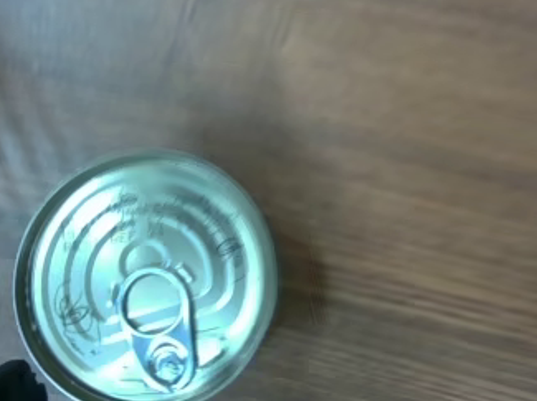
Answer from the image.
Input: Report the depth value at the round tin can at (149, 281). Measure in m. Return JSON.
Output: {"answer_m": 0.156}
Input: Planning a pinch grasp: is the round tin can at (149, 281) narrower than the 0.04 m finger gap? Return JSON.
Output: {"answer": false}
